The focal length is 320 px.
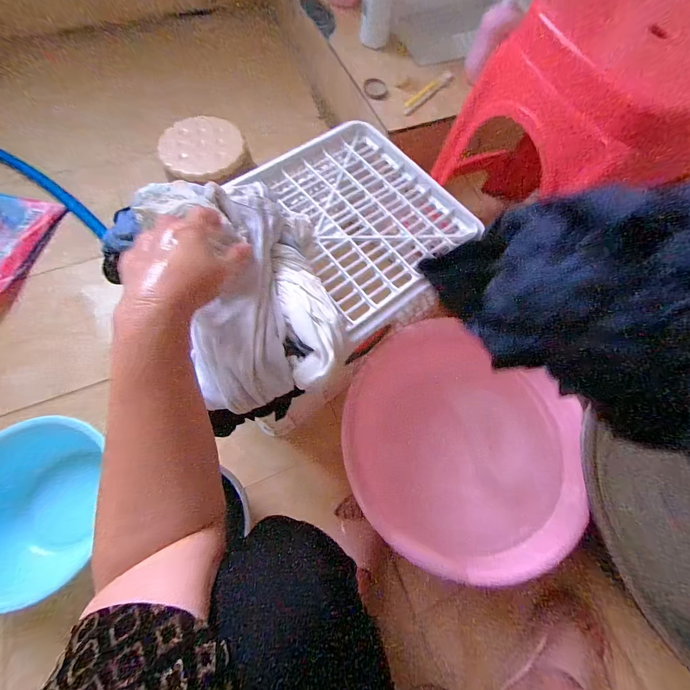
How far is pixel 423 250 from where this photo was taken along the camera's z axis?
50.4 centimetres

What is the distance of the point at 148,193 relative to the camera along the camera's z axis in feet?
1.25

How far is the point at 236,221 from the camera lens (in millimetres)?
378

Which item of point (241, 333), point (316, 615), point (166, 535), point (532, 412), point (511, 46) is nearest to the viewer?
point (166, 535)

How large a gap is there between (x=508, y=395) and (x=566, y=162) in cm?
38.0

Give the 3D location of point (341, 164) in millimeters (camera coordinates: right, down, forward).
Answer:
(-7, -322, 564)

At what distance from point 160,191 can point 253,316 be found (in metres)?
0.20

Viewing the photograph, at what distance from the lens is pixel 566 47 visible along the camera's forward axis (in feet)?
1.23

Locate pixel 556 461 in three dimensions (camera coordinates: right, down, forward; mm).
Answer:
(363, 199, 552)

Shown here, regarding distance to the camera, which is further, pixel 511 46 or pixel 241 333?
pixel 511 46

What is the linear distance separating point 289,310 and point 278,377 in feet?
0.25

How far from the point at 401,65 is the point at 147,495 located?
121.5 cm

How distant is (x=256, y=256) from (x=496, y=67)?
455mm

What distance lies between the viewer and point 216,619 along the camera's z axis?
7.80 inches

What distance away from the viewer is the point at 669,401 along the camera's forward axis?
24.5cm

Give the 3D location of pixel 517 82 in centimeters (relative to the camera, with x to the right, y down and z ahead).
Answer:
(24.3, -37.1, 44.3)

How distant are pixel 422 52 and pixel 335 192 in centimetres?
74.7

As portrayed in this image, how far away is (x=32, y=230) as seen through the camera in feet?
2.49

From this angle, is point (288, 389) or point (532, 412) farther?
point (532, 412)

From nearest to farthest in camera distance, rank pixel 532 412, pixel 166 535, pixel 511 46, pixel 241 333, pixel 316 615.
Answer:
pixel 166 535 < pixel 316 615 < pixel 241 333 < pixel 511 46 < pixel 532 412

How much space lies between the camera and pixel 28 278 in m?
0.75

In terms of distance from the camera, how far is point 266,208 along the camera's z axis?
1.367ft

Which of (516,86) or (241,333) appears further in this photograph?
(516,86)
